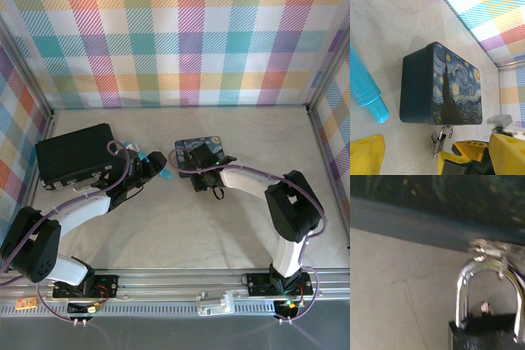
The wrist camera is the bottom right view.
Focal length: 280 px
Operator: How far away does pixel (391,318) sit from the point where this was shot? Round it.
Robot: The camera is 0.13 meters from pixel (391,318).
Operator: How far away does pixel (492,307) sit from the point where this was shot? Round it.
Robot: The camera is 0.13 meters from pixel (492,307).
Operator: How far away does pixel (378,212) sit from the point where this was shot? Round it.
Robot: The camera is 0.06 meters from pixel (378,212).
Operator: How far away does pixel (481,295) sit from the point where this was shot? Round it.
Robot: The camera is 0.13 meters from pixel (481,295).
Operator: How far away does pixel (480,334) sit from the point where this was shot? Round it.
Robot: The camera is 0.10 meters from pixel (480,334).
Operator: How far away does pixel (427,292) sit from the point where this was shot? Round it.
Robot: The camera is 0.13 meters from pixel (427,292).
